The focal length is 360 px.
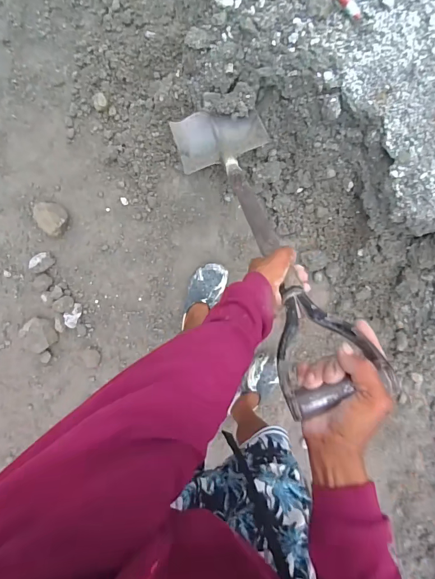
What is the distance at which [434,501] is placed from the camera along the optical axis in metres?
1.299

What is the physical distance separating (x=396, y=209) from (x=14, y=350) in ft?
4.292

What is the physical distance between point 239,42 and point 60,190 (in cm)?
71.6

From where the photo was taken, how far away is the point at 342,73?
2.871 ft

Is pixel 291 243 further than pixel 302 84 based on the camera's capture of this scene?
Yes

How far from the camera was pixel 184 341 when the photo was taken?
0.405 meters

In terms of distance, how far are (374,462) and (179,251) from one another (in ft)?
3.365

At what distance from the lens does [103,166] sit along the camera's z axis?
1.176m

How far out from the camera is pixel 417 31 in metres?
0.868

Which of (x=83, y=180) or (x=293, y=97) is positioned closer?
(x=293, y=97)

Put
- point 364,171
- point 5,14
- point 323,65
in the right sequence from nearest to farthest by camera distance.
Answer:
point 323,65 → point 364,171 → point 5,14

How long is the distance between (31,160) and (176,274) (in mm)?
620

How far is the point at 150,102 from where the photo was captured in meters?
1.088

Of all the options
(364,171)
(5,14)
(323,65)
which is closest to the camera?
(323,65)

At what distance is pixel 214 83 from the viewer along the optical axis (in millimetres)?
952

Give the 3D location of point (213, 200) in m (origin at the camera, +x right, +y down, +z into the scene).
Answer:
(-0.014, -0.292, 1.163)

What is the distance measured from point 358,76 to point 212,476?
3.097 feet

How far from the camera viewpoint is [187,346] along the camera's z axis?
1.303 feet

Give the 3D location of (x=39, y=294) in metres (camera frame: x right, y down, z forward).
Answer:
(-0.609, 0.018, 1.217)

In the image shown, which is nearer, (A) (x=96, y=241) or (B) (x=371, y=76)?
(B) (x=371, y=76)

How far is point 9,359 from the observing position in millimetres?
1291

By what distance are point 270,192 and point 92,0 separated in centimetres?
81.7

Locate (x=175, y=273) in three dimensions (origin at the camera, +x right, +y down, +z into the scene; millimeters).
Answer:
(-141, -54, 1200)
